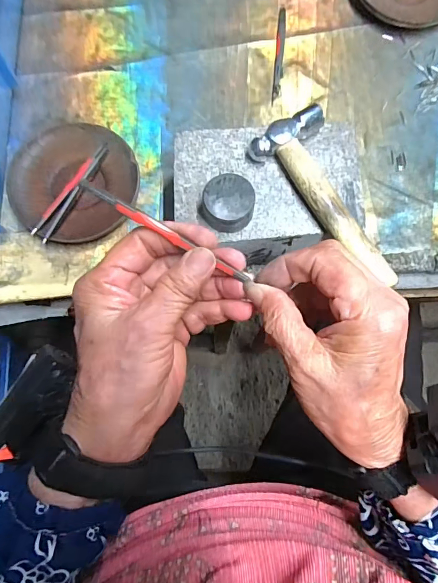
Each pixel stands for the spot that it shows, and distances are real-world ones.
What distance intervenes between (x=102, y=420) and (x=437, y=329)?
0.925 metres

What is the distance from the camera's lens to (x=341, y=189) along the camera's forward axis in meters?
0.315

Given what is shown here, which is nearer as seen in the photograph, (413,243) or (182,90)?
(413,243)

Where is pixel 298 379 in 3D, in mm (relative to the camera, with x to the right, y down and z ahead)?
(41, 47, 199)

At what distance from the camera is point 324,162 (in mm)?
322

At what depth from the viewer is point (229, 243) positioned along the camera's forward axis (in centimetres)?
30.5

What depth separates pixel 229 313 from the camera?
23.6cm

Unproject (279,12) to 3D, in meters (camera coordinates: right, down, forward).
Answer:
(0.063, -0.282, 0.432)

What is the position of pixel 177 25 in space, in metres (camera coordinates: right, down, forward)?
(-0.042, -0.267, 0.429)

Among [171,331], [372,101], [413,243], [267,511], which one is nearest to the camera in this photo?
[171,331]

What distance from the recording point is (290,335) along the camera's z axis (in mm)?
201

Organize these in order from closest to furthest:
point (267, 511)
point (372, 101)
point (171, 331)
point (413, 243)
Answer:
1. point (171, 331)
2. point (267, 511)
3. point (413, 243)
4. point (372, 101)

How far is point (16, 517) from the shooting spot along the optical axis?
0.624ft

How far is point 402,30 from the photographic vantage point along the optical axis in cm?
42.8

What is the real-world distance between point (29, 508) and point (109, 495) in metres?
0.041

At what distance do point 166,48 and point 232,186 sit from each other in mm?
220

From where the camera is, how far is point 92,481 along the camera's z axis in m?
0.196

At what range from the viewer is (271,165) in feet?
1.053

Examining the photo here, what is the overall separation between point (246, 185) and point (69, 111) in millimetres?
226

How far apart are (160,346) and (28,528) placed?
11.2cm

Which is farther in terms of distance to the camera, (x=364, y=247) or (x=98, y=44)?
(x=98, y=44)

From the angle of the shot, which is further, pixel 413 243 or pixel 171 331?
pixel 413 243

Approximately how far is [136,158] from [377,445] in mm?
319
